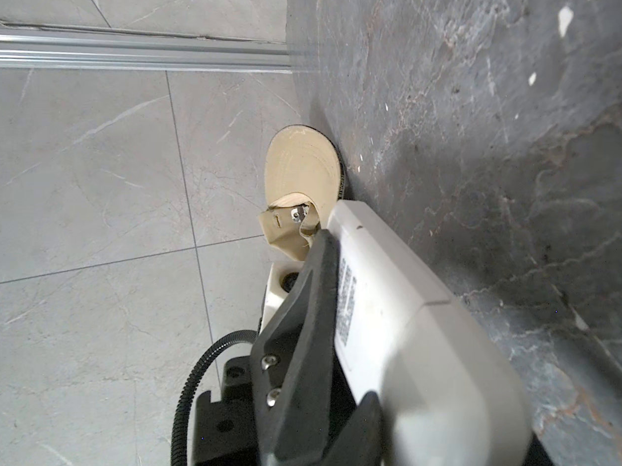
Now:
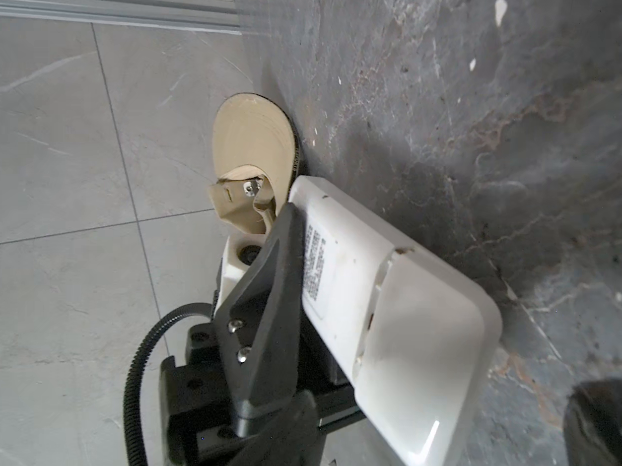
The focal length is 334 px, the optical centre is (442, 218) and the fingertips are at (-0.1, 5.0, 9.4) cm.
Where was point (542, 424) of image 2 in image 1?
out of view
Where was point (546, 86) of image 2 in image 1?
out of view
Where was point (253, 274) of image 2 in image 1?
[288, 307]
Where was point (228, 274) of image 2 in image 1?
[270, 302]
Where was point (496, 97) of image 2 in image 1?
[560, 110]
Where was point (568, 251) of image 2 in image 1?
out of view
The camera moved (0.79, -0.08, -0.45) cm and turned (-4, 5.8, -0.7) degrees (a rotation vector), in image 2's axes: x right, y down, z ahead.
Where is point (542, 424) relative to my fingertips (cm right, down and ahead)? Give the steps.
Match in image 1: out of view, so can't triangulate
Depth by eye ~ 10.8 cm
Right of the camera ~ 3.2 cm
Down from the camera ~ 6.3 cm
From the fingertips = (right, down, depth) - fingertips = (3.2, 6.3, 10.8) - (-0.1, 5.0, 9.4) = (3.3, 1.3, 1.4) cm
Between the fingers? maybe
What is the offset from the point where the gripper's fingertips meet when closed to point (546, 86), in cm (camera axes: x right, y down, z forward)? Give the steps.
Match in image 1: out of view, so can't triangulate
Depth by eye ~ 8.3 cm
Right of the camera ~ 2.6 cm
Down from the camera ~ -3.1 cm
From the fingertips = (right, down, depth) - fingertips = (2.6, -3.1, 8.3) - (-0.1, 5.0, 9.4) = (2.7, -8.1, -1.1) cm
Between the fingers? no
